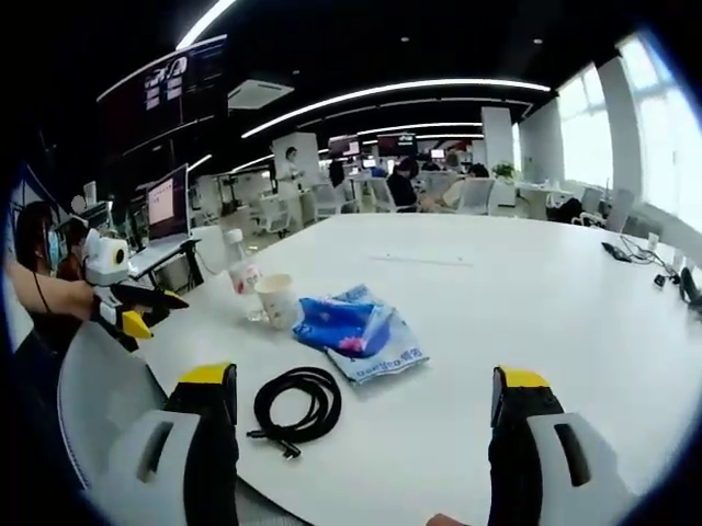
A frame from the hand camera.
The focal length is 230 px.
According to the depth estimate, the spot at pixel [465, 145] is 496.7 centimeters from the camera.
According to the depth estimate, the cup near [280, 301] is 35.8 centimeters from the camera.
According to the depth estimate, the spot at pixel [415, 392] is 24.2 centimeters from the camera.
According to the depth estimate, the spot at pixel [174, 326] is 40.5 centimeters from the camera.
